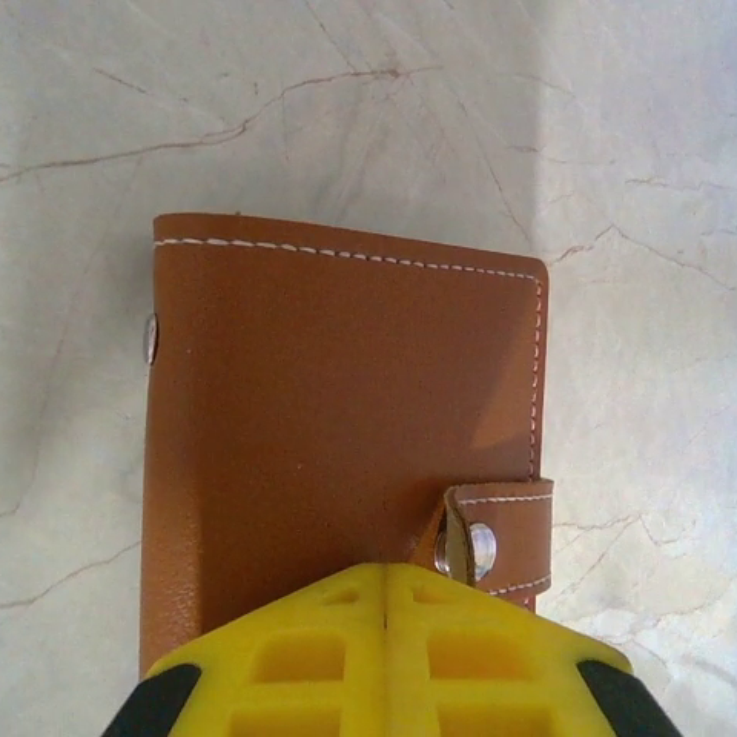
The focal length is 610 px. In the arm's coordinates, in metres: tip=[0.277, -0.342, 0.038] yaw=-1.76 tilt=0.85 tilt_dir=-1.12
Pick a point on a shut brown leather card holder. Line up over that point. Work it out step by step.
Shut brown leather card holder: at (343, 446)
Spot straight below the gripper: (316, 572)
Gap right in the image ≈ -0.005 m, ignoring height (the point only appears right of the landing spot because of the viewpoint)
Gap up in the image ≈ 0.023 m
Image right, in the arm's axes = (cos(yaw), sin(yaw)) = (cos(-1.76), sin(-1.76)) = (-0.188, -0.982)
Image up, in the arm's axes = (-sin(yaw), cos(yaw)) = (0.982, -0.188)
Move = gap right × image right + gap up × image up = -0.005 × (-0.188, -0.982) + 0.023 × (0.982, -0.188) = (0.024, 0.001) m
Goal = tip + move = (0.277, -0.342) + (0.024, 0.001) = (0.301, -0.341) m
Distance to move = √(0.024² + 0.001²) = 0.024 m
Lined up before moving (within 0.02 m)? 0.024 ≥ 0.02, so no
